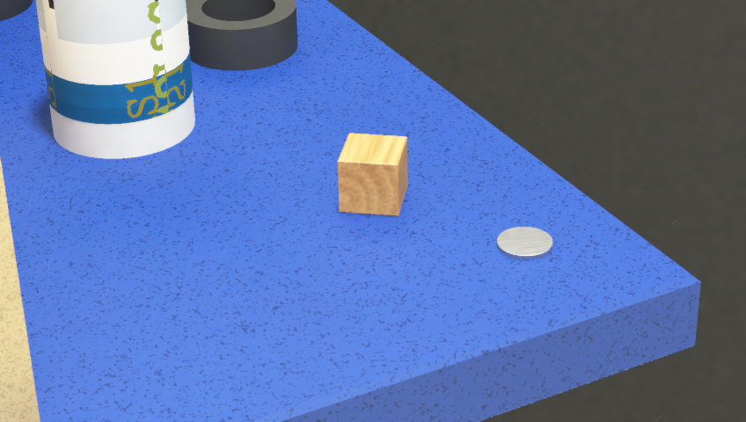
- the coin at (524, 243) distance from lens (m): 0.570
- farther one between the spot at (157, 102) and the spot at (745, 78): spot at (745, 78)
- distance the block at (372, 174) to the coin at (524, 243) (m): 0.060
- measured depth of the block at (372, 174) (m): 0.584
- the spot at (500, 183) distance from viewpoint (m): 0.611
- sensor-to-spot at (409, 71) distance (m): 0.696
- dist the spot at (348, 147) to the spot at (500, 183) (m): 0.061
